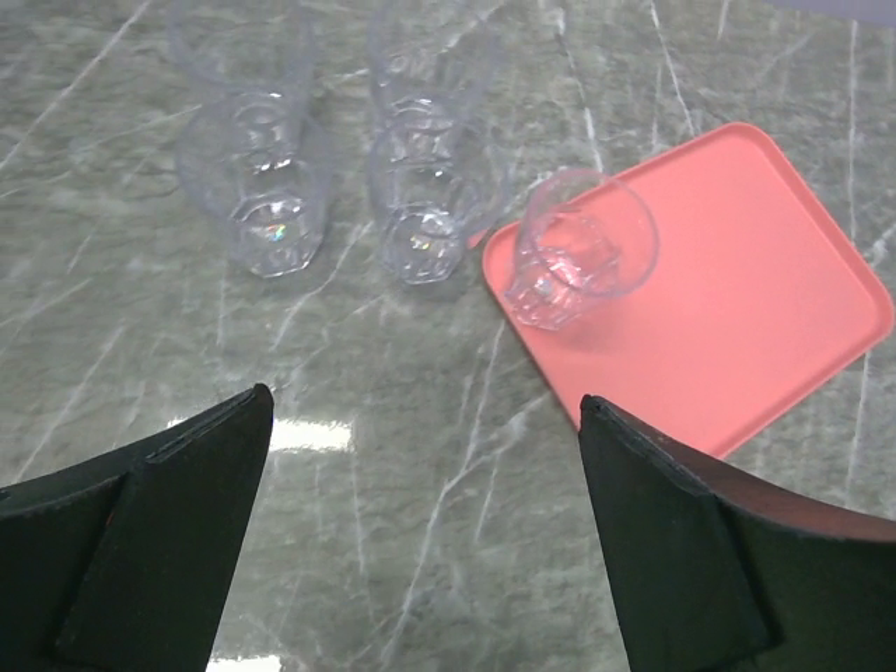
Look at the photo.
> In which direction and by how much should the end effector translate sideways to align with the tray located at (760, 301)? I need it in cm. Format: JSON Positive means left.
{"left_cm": -25.7}
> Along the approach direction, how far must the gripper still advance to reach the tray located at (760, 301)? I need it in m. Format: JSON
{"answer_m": 0.225}
